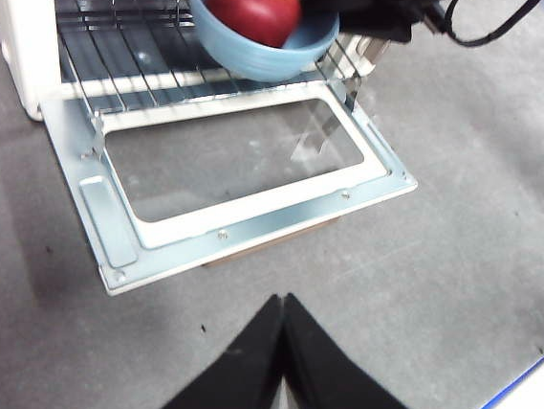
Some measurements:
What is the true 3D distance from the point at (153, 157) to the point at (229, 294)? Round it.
14 cm.

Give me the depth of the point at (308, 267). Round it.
38 cm.

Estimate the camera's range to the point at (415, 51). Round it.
64 cm.

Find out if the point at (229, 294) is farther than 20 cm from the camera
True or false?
True.

